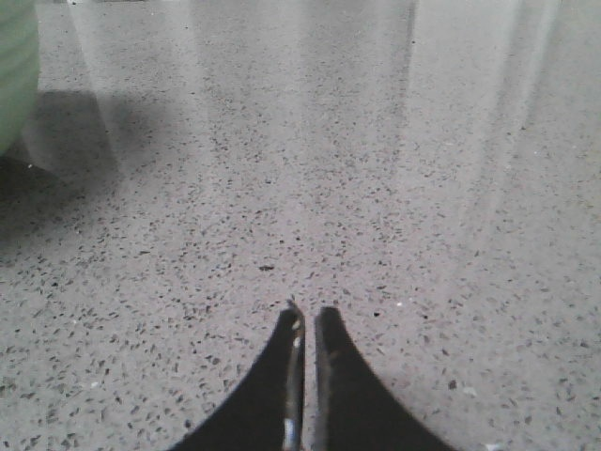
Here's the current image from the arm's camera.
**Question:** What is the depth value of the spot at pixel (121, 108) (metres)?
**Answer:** About 0.320 m.

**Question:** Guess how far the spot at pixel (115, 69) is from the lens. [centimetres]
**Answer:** Roughly 38.5 cm from the viewpoint.

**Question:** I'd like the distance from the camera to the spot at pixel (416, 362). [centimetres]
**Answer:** Roughly 15.3 cm from the viewpoint.

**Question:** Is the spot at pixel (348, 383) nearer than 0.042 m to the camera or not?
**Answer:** no

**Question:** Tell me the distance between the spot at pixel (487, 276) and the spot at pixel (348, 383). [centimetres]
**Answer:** Close to 12.3 cm.

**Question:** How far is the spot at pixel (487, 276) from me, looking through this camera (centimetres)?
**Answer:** 18.4 cm or so.

